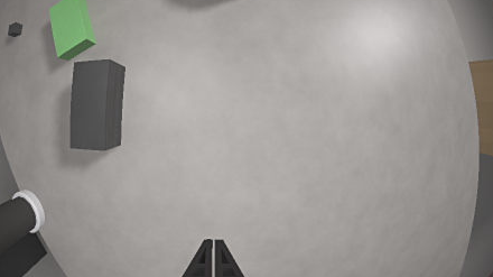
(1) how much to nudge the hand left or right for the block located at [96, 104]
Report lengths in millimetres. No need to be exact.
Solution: Maybe 155 millimetres to the left.
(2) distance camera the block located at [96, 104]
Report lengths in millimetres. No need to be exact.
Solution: 270 millimetres, roughly.
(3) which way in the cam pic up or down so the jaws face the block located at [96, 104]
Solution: Shift up, then it points at the block located at [96, 104].
